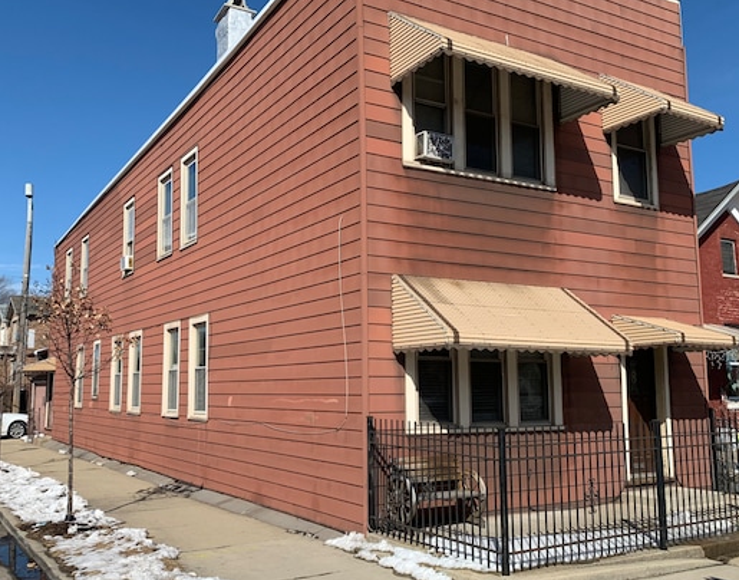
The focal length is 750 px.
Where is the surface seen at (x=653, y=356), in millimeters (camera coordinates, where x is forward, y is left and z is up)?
(11722, -4467, -1050)

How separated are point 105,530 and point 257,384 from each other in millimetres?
3060

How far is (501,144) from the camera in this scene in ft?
33.9

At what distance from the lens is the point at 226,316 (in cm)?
1287

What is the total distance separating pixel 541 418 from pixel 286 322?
3822 millimetres

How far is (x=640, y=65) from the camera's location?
12.3 m

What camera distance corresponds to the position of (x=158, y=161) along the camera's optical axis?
16984 mm

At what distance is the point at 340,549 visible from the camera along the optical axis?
8.34m

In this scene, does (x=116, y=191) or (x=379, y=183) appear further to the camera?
(x=116, y=191)

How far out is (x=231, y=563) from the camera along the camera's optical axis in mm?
7824

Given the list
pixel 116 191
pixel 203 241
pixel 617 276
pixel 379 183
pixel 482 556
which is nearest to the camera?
pixel 482 556

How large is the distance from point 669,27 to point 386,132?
6.60 metres

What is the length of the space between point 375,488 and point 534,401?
111 inches

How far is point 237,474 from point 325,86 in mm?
6254

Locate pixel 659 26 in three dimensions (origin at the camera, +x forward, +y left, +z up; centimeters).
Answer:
(1268, -491, 446)

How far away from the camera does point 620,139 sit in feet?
38.9

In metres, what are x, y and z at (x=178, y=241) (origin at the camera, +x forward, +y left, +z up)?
(15.51, 3.97, 1.00)

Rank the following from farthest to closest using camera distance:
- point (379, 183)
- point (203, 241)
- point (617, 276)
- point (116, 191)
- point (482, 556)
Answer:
point (116, 191), point (203, 241), point (617, 276), point (379, 183), point (482, 556)

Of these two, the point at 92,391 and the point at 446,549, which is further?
the point at 92,391

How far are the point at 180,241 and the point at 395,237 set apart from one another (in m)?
7.50

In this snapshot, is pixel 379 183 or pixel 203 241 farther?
pixel 203 241

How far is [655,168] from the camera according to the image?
12096mm

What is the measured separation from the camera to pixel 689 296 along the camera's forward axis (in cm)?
1214
